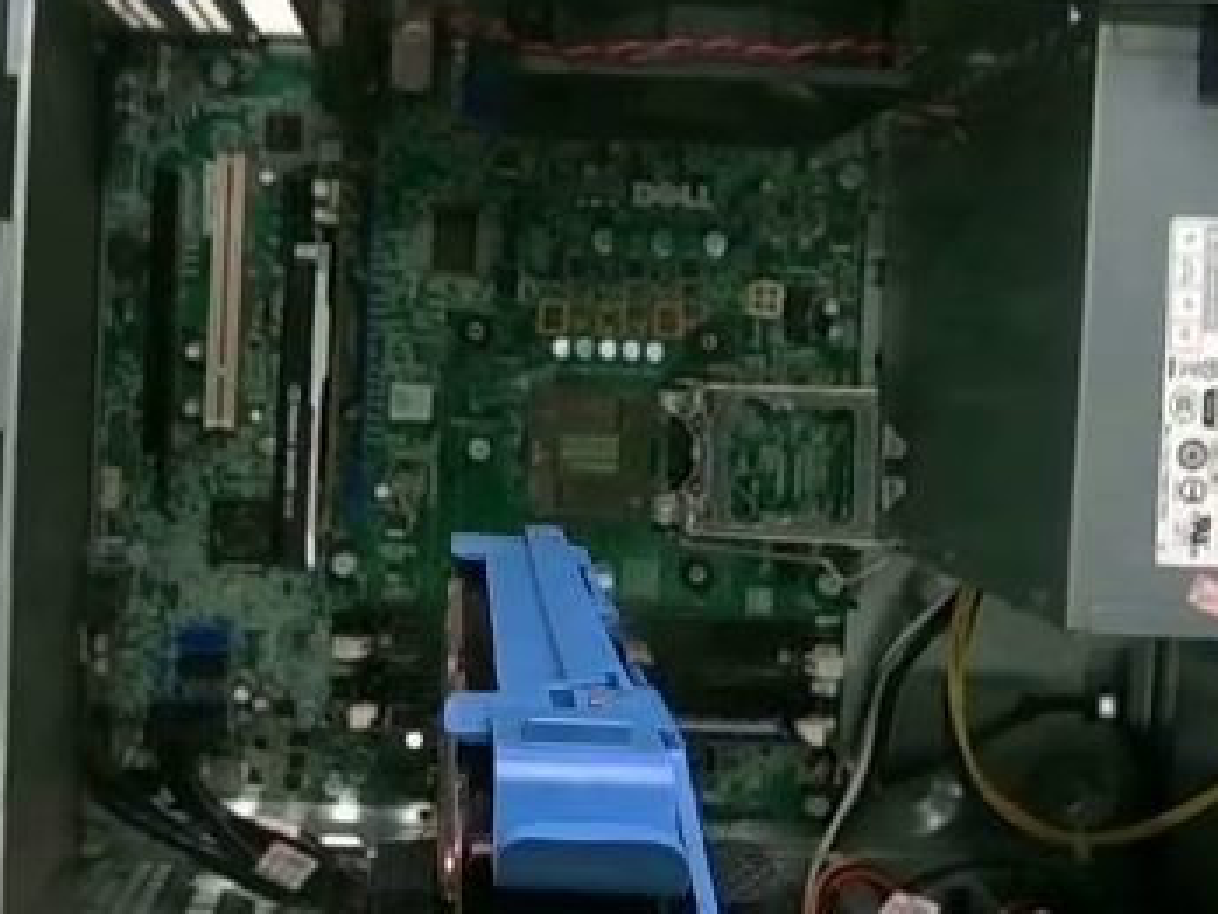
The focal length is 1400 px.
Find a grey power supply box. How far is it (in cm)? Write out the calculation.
Location: (1160, 397)
Opposite edges: (1152, 637), (1173, 24)
Span in the image = √((1173 − 1152)² + (637 − 24)²) = 613 px
True span ≈ 13.6 cm
Depth = focal length × true span / span in the image = 1400 × 13.6 / 613 = 31.1 cm
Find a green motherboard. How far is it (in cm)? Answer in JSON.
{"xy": [404, 320], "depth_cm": 44.6}
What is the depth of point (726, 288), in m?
0.446
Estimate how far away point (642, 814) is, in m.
0.132
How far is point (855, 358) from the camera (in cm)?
44.6
